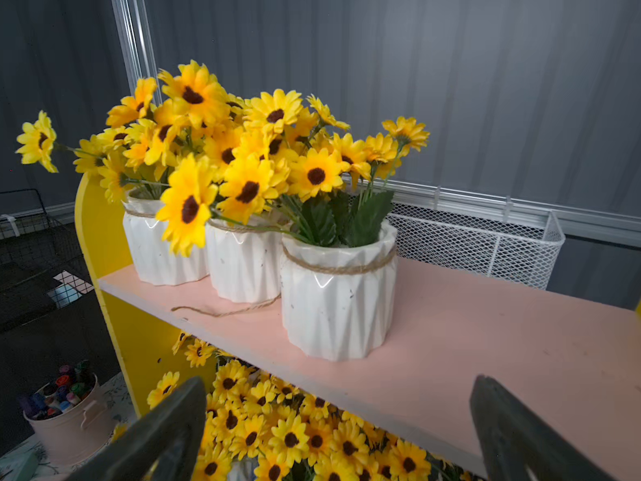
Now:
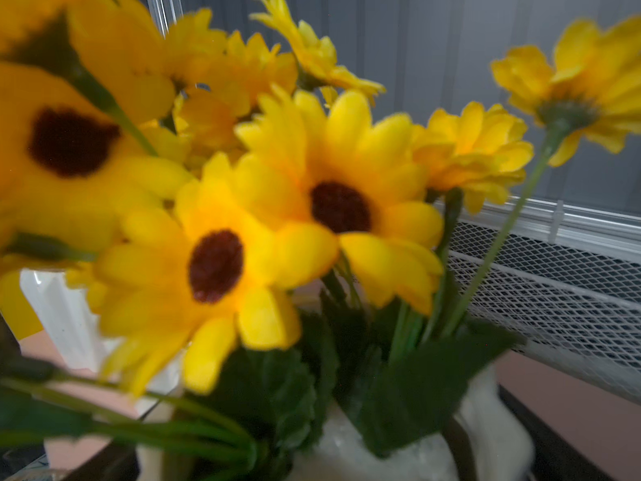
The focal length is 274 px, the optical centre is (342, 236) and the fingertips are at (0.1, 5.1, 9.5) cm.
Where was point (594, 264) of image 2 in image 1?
[454, 217]
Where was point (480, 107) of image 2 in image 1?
[382, 135]
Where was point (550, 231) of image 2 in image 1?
[434, 203]
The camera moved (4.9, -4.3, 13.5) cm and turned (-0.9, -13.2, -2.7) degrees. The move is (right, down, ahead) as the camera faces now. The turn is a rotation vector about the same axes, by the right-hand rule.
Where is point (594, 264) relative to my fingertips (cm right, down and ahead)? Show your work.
Match in image 1: (454, 217)
Lens distortion: small
Corrected for the turn = (454, 217) rotated by (0.9, 13.2, 2.7) degrees = (538, 217)
Disparity in x = 538 - 594 = -56 px
Pixels from centre = 538 - 342 = 196 px
Depth = (focal length × move right - pixels from centre × move ahead) / disparity = (274 × 4.9 - 196 × 13.5) / (-56) = (1342.6 - 2646) / (-56) = -1303.4 / (-56) = 23.3 cm
Right of the camera ≈ 21.5 cm
Down from the camera ≈ 2.2 cm
Offset = (right, down, depth) - fingertips = (21.5, 2.2, 23.3) - (0.1, 5.1, 9.5) = (21.4, -2.9, 13.8) cm
Between the fingers? no
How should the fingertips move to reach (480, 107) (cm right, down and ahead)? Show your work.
Match in image 1: (382, 135)
Lens distortion: small, but non-square pixels can throw off triangulation
Depth ≈ 9.7 cm
Right of the camera ≈ 4.9 cm
Down from the camera ≈ -4.3 cm
Offset = (right, down, depth) - fingertips = (4.9, -4.3, 9.7) - (0.1, 5.1, 9.5) = (4.8, -9.4, 0.2) cm
Between the fingers? no
